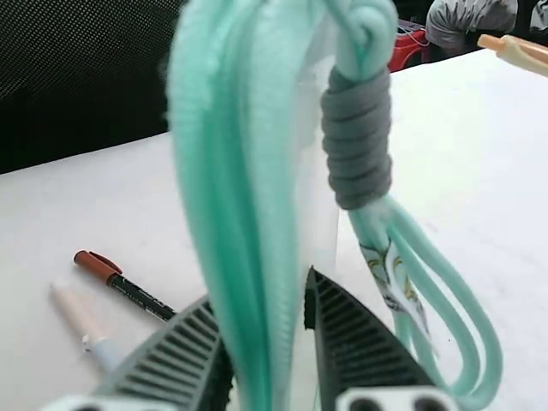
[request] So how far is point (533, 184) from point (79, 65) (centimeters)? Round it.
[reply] 52 cm
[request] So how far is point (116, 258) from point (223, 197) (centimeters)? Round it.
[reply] 27 cm
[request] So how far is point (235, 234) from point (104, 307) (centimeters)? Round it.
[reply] 24 cm
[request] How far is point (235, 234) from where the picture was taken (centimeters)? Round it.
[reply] 10 cm
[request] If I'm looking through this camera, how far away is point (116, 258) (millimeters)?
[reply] 333 mm
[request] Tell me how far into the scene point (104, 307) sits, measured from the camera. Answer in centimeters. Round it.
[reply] 30 cm
